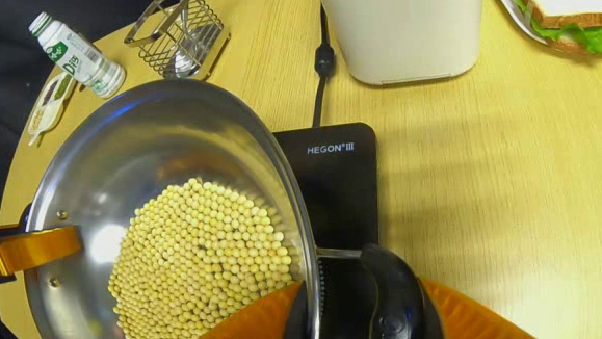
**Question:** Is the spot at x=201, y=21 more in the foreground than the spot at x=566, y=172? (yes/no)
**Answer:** no

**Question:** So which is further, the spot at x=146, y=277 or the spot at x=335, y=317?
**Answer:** spot at x=146, y=277

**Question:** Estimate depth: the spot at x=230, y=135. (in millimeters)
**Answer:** 196

